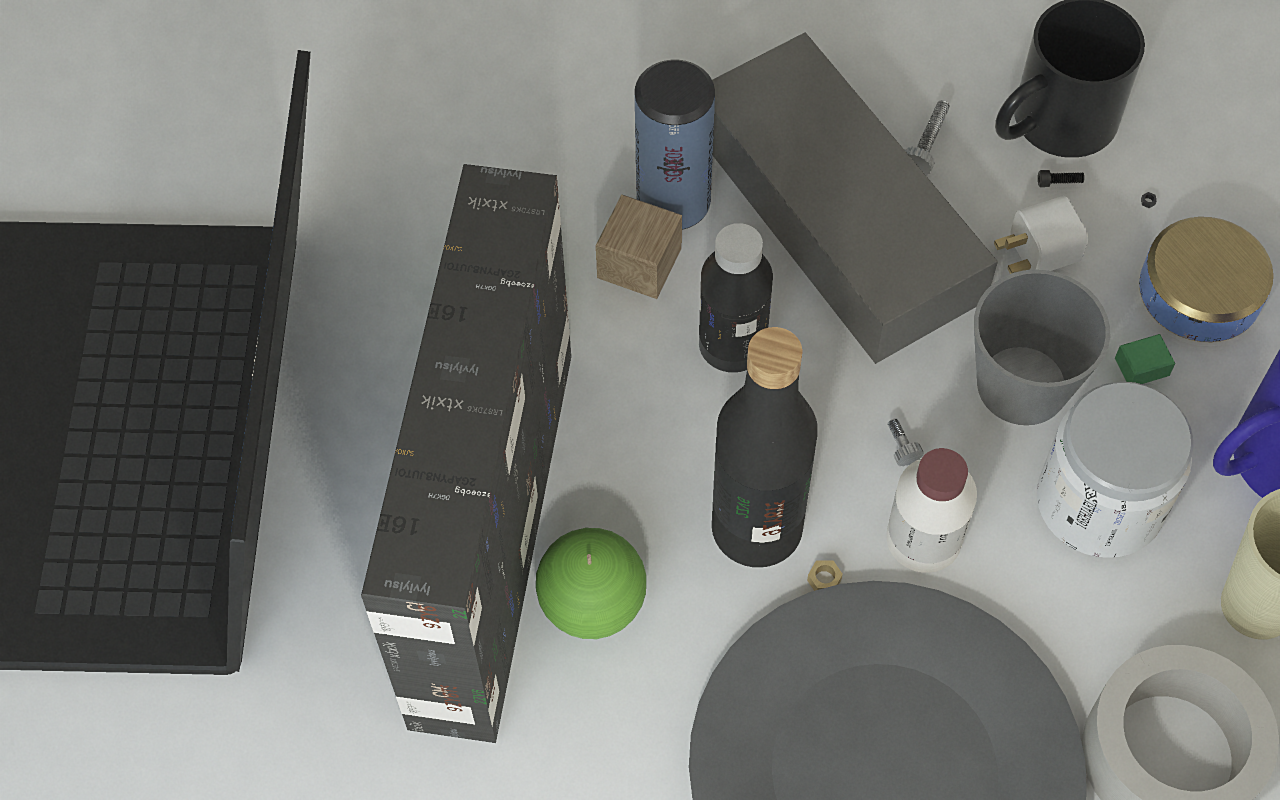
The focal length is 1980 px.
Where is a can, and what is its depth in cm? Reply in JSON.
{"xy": [1205, 279], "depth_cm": 134.1}
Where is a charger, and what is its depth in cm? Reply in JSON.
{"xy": [1046, 236], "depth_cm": 135.5}
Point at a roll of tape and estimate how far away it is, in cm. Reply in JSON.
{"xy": [1199, 688], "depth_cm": 121.4}
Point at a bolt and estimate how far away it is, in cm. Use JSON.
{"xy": [929, 138], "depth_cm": 142.2}
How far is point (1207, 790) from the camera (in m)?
1.160
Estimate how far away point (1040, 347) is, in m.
1.348
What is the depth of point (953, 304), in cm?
134.6
